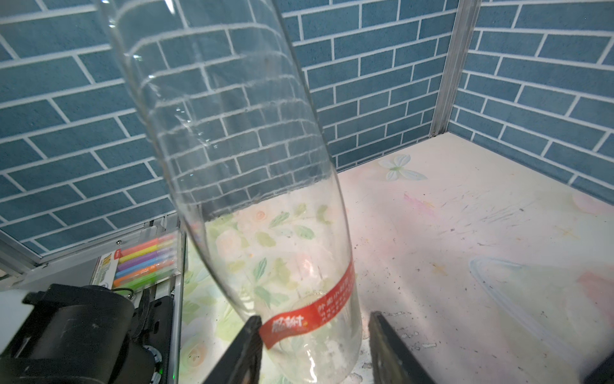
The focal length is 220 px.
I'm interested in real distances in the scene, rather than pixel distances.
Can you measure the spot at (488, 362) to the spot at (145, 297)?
0.462 m
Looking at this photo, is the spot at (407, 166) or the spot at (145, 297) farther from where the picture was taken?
The spot at (407, 166)
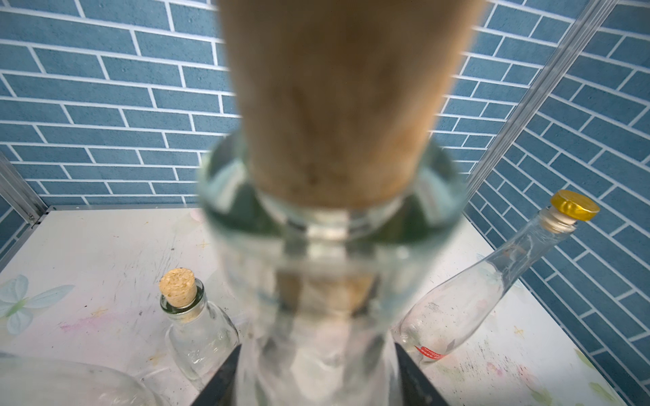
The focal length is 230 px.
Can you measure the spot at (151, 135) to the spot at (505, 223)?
0.927 m
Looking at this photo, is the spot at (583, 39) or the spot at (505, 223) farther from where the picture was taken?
The spot at (505, 223)
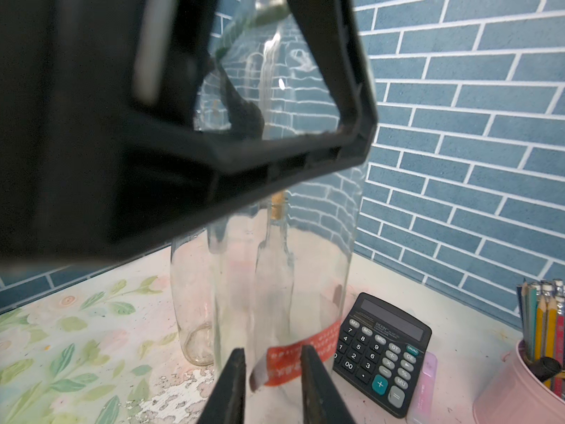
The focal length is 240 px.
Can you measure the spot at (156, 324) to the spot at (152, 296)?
0.071 m
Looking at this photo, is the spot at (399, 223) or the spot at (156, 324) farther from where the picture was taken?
The spot at (399, 223)
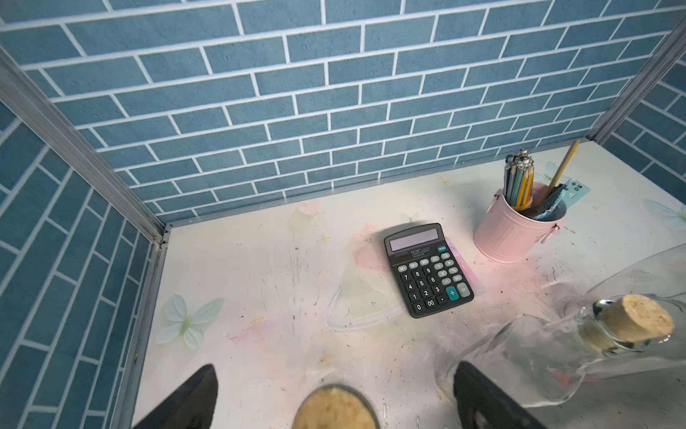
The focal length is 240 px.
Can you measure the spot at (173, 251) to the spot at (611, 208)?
0.952 m
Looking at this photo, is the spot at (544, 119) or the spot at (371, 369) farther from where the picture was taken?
The spot at (544, 119)
